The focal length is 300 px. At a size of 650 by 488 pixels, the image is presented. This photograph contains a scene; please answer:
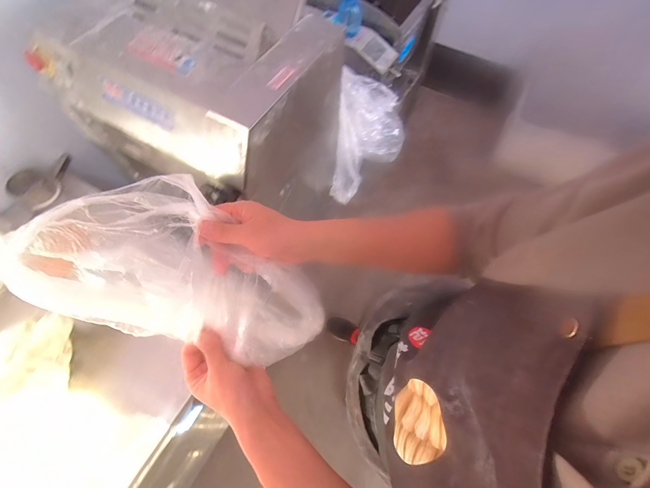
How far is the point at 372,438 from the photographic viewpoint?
463mm

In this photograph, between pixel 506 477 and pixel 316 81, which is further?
pixel 316 81

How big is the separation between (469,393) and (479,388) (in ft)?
0.048

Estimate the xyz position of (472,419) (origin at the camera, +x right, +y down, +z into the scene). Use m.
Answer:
(0.128, 0.152, 0.257)

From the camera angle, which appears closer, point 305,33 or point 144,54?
point 144,54

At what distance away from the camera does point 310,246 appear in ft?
1.218

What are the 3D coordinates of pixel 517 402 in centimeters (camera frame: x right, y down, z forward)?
(12.7, 10.5, 19.6)

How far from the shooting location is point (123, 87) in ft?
1.903

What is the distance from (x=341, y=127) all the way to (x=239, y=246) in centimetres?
62.7

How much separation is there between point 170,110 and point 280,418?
0.551 metres

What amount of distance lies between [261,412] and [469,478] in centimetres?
23.1

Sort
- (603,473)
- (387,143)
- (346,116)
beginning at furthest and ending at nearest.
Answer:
(387,143) → (346,116) → (603,473)

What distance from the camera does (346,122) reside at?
86.8cm

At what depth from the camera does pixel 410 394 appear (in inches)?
12.88

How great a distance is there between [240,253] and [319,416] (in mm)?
1265

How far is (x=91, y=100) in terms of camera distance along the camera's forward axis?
0.664 meters

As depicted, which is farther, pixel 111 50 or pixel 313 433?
pixel 313 433

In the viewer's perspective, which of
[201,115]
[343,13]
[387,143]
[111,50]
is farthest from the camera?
[343,13]

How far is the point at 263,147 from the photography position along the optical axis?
1.905 ft

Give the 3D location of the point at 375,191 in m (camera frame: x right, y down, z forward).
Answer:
(0.328, -0.334, 1.902)

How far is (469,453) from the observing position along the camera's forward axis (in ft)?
0.807

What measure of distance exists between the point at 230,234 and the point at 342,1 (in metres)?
1.206

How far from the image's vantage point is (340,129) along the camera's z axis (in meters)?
0.868
